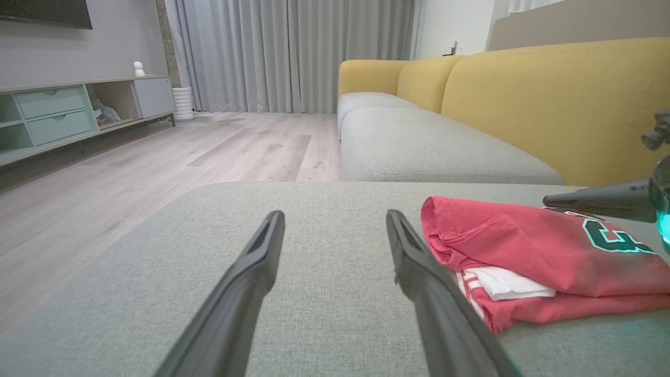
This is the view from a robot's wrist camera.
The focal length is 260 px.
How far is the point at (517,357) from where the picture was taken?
7.0 inches

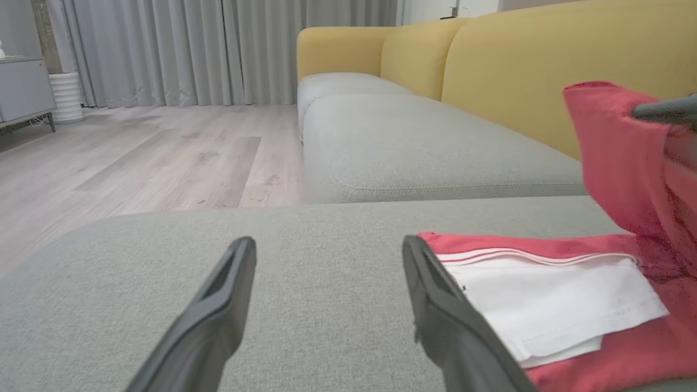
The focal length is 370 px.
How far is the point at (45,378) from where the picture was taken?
8.1 inches

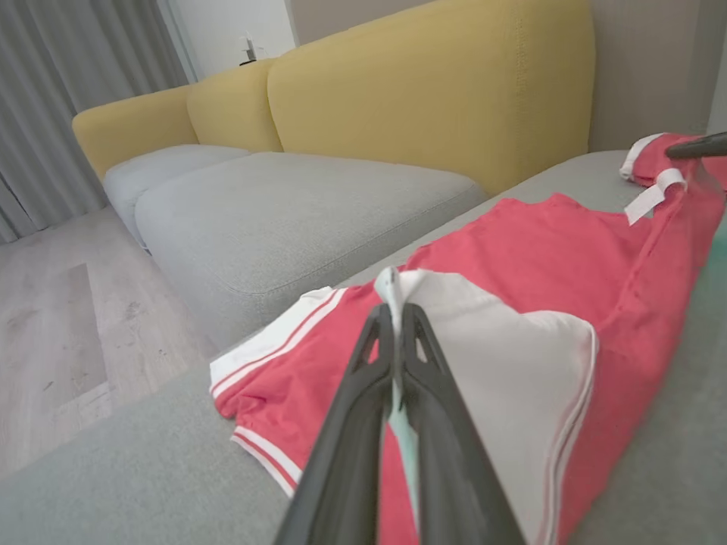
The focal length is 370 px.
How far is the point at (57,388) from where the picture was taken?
40.7 inches

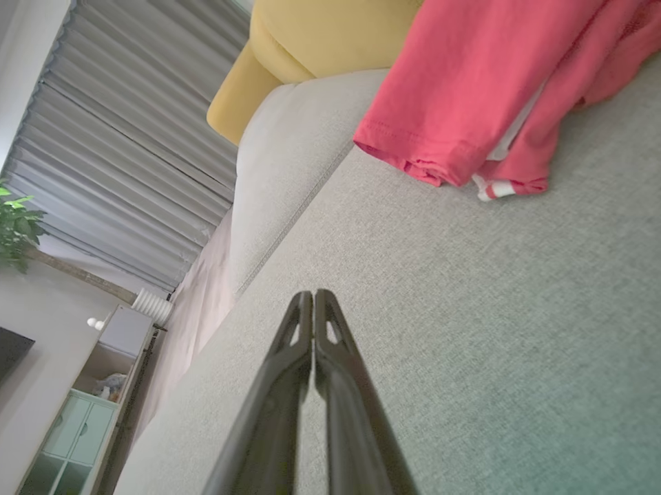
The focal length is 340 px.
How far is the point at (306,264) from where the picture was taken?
12.5 inches

